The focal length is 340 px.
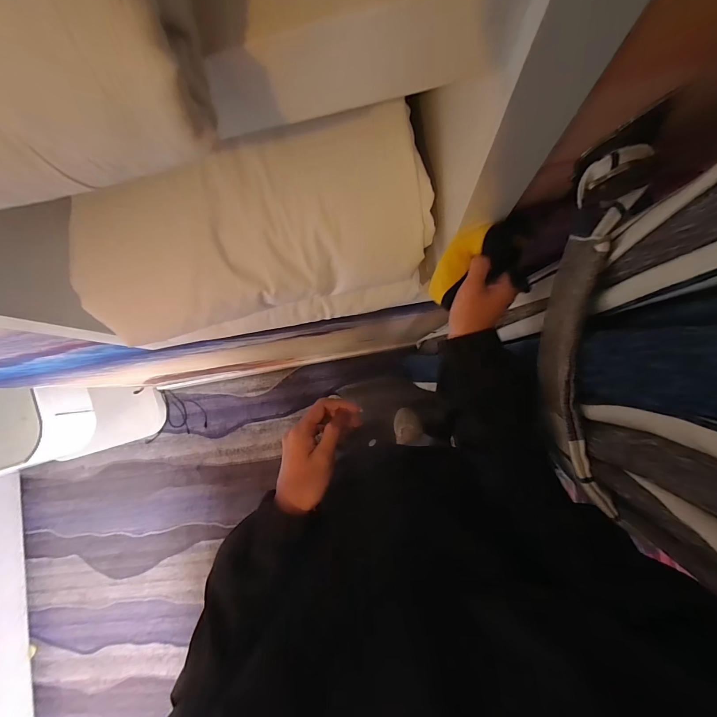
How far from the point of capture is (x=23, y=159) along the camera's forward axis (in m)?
0.138

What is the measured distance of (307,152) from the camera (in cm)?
37.1

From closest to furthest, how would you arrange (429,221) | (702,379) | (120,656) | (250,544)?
1. (702,379)
2. (250,544)
3. (429,221)
4. (120,656)

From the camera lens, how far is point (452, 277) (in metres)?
0.385

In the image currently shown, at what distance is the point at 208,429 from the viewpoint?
1415mm

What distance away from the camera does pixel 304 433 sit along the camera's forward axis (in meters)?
0.356

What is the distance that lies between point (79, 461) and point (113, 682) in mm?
915

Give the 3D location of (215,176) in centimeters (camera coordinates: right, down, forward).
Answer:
(-16.3, -20.6, 38.1)

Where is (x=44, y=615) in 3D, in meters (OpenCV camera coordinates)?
(-1.314, 1.072, 1.408)

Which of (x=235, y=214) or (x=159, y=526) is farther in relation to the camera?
(x=159, y=526)

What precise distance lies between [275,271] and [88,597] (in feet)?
5.890

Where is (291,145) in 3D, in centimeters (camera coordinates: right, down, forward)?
(-7.5, -23.6, 37.3)

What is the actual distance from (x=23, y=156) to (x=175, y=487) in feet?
5.103

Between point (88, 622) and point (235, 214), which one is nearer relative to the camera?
point (235, 214)

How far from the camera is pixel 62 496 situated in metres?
1.446

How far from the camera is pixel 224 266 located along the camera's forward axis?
409mm

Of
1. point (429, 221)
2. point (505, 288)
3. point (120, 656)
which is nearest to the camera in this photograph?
point (505, 288)

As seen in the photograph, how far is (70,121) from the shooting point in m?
0.126

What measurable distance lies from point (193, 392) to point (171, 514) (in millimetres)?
518

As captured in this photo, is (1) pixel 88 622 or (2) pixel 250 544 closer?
(2) pixel 250 544

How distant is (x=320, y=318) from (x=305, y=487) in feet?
1.017

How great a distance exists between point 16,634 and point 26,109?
6.832ft

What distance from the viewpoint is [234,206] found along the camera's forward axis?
1.274 feet
